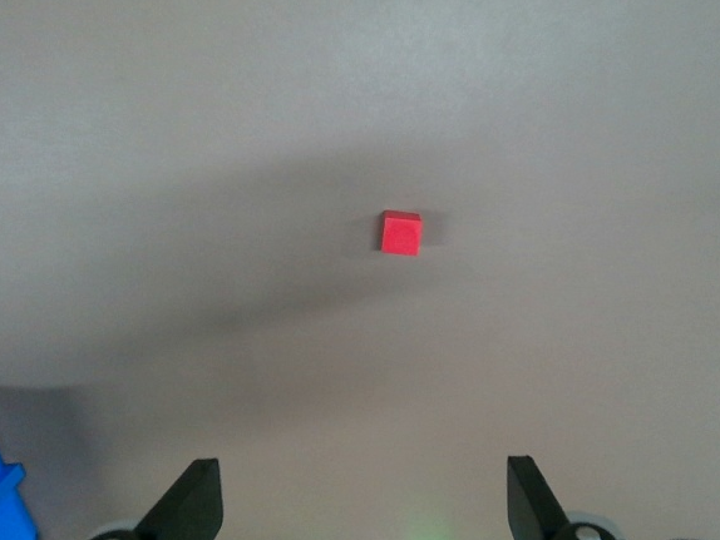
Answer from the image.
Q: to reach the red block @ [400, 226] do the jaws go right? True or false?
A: True
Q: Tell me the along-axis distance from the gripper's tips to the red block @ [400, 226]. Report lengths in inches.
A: Something like 12.7 in.
